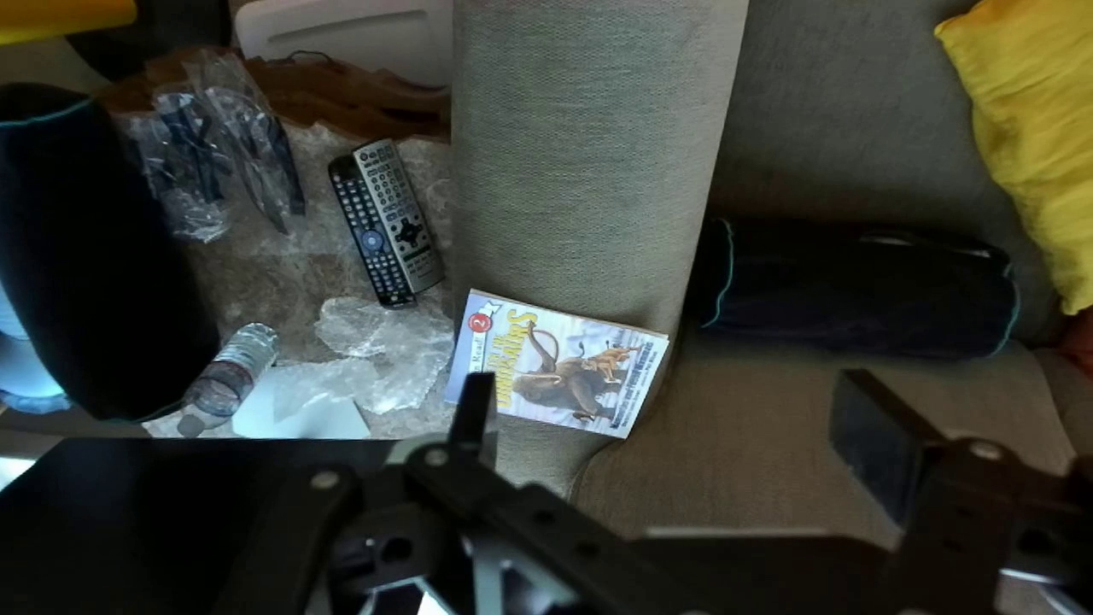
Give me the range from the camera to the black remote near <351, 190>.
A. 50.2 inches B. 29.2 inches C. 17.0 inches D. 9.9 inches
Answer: B
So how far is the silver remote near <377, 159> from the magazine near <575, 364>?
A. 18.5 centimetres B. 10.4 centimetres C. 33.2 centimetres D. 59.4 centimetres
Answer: C
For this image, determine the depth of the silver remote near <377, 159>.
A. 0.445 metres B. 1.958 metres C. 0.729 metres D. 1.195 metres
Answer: C
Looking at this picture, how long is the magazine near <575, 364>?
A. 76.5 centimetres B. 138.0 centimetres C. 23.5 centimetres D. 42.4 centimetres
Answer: C
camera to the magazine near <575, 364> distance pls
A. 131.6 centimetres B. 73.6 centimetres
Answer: B
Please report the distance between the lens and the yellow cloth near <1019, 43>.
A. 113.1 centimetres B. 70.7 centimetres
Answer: B
